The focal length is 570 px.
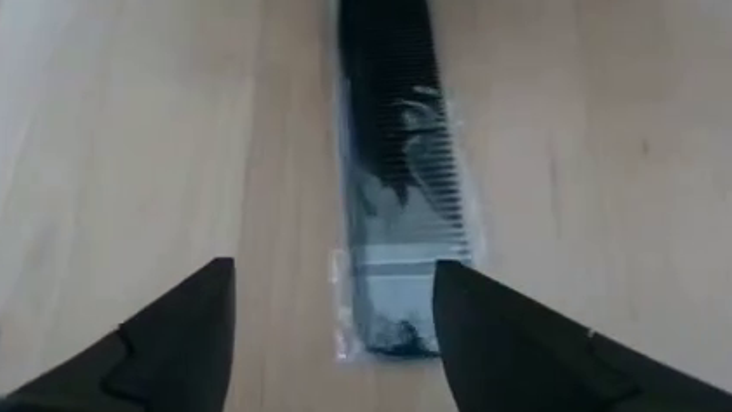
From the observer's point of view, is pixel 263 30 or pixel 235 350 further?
pixel 263 30

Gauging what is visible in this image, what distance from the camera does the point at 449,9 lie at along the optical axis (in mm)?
174

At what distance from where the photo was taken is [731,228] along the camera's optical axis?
0.152 meters

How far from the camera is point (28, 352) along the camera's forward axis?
13.8 cm

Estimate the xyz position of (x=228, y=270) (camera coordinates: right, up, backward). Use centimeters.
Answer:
(-2.4, -1.1, -9.8)

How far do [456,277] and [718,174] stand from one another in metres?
0.095

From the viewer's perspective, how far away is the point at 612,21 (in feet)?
0.567

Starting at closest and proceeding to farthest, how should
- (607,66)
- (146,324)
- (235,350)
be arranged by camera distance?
(146,324) < (235,350) < (607,66)

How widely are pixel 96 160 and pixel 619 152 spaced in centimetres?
14.5

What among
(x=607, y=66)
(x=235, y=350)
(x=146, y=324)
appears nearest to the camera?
(x=146, y=324)

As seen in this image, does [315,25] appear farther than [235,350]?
Yes

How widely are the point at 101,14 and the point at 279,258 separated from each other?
103 mm

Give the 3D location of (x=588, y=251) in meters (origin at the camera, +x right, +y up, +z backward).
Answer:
(0.054, -0.011, -0.149)

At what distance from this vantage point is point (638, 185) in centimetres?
15.5

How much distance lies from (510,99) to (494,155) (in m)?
0.018

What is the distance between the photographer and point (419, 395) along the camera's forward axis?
0.137m

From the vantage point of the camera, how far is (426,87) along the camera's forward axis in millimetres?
165

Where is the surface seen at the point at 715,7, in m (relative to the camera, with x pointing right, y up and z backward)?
(0.099, 0.057, -0.174)

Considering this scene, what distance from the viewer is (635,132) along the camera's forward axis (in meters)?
0.161

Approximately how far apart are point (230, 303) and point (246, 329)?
1.98 inches

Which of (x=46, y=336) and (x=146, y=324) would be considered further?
(x=46, y=336)

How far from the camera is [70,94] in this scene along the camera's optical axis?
0.164 metres

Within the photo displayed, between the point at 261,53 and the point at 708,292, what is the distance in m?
0.133
